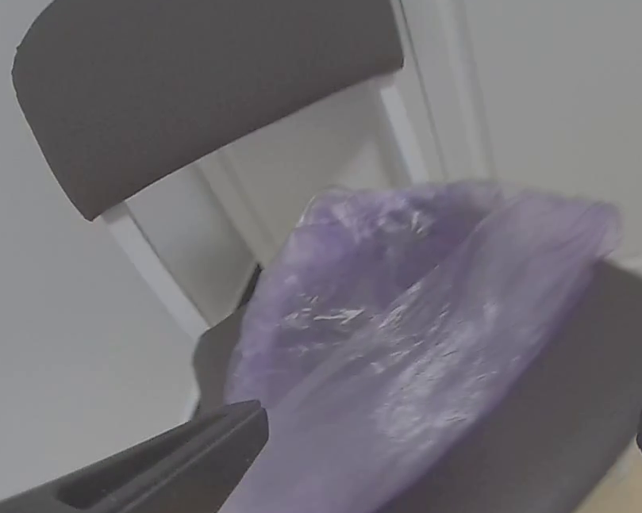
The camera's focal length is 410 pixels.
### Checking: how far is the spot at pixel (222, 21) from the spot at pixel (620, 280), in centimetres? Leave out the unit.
42.6

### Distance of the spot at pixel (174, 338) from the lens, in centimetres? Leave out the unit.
92.4

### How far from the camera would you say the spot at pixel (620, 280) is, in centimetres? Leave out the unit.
28.8

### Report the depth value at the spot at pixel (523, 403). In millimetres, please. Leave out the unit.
258

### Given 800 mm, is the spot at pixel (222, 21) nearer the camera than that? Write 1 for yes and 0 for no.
1

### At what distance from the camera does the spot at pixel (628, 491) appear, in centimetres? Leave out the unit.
47.4

